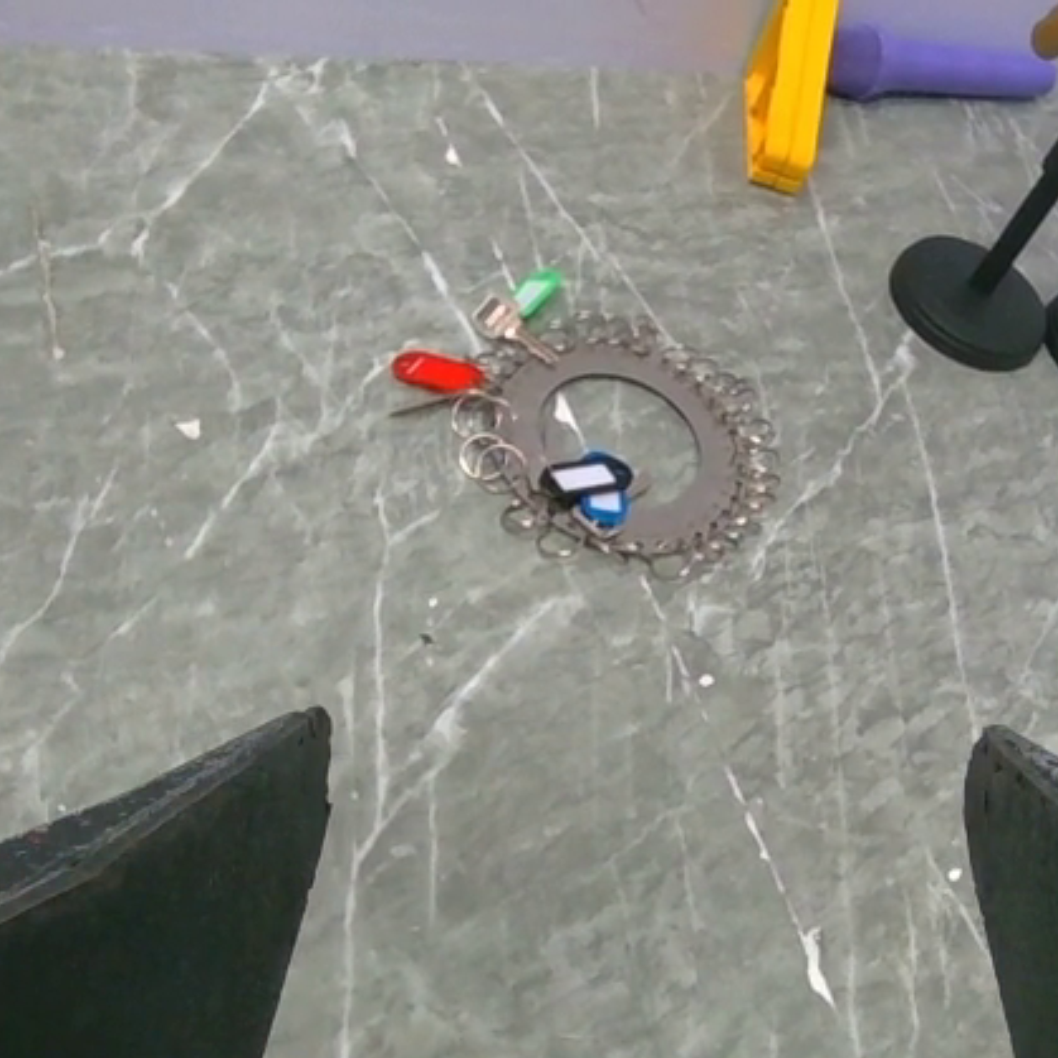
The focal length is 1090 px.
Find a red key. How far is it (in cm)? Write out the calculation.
Pixel: (435, 372)
Endpoints: (395, 363), (481, 383)
Apparent size = sqrt((481 - 395)**2 + (383 - 363)**2) = 88 px
Actual size ~ 4.3 cm
Depth = focal length * actual size / apparent size = 1090 * 4.3 / 88 = 53.3 cm
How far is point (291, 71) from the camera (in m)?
0.633
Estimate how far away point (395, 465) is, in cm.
51.3
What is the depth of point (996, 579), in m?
0.600
